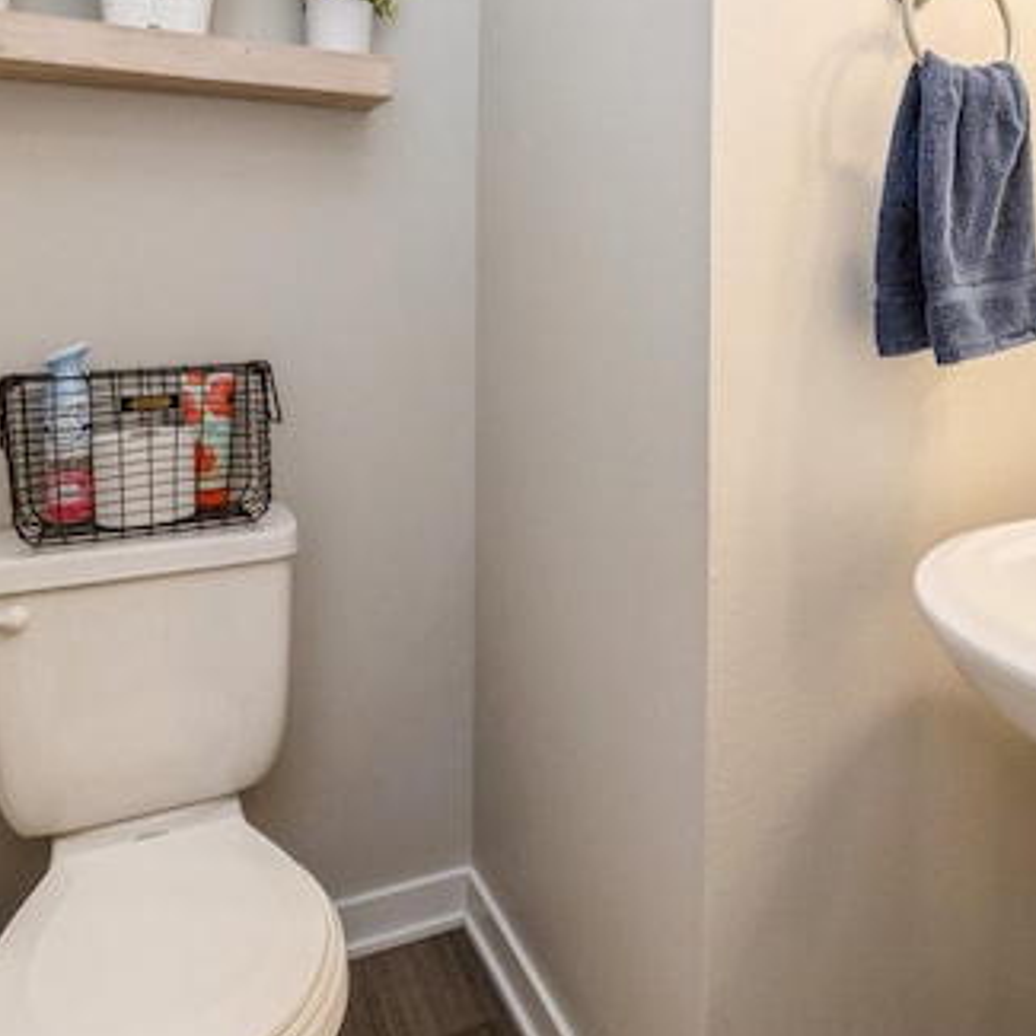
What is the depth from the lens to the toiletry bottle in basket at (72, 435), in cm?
130.4
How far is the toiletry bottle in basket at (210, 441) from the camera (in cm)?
141.0
